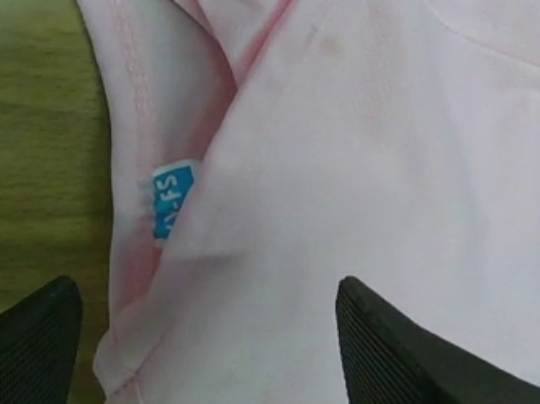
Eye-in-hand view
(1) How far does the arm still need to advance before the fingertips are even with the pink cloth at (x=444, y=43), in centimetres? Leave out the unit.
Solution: 7.7
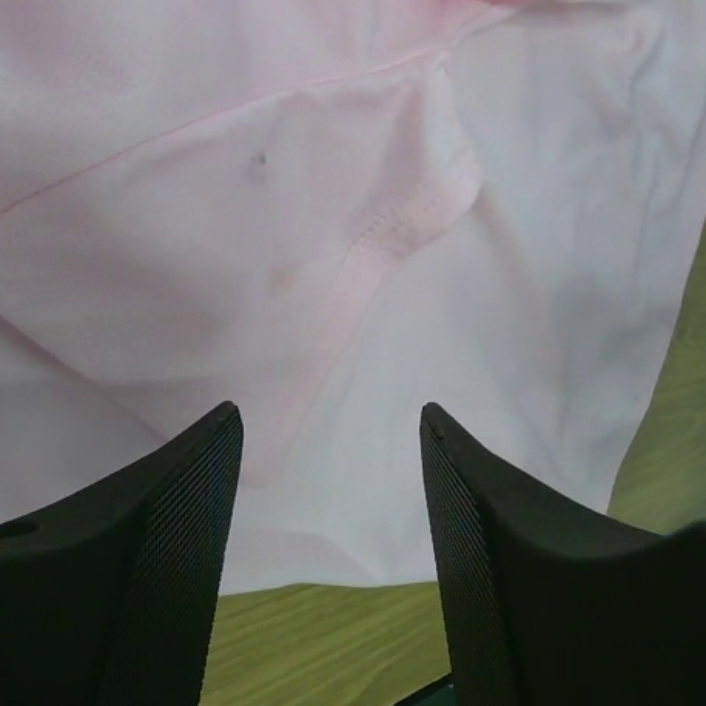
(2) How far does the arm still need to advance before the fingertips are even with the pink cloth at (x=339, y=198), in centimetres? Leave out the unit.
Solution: 9.4
